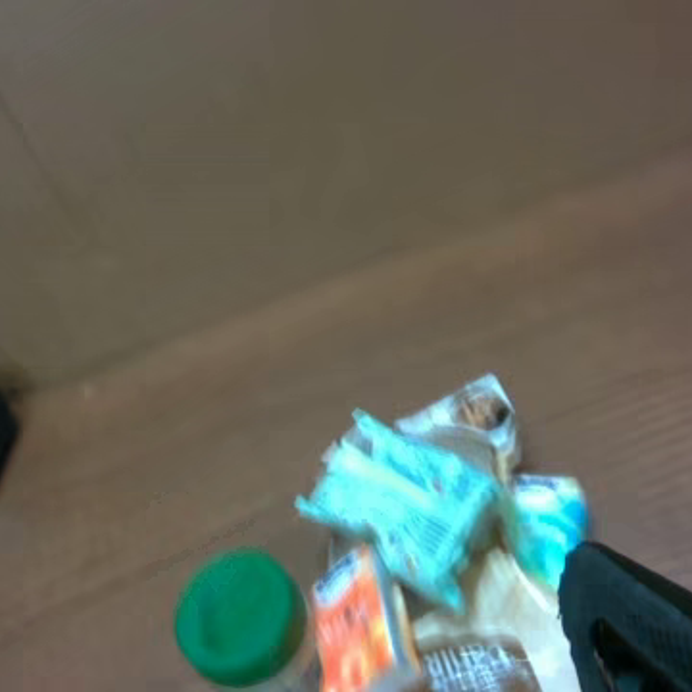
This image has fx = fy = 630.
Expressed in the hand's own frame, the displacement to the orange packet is 4.7 cm right, 18.3 cm down and 15.5 cm forward.
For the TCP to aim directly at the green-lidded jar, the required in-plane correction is 1.0 cm left and 18.4 cm down.
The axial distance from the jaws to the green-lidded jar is 14.0 cm.
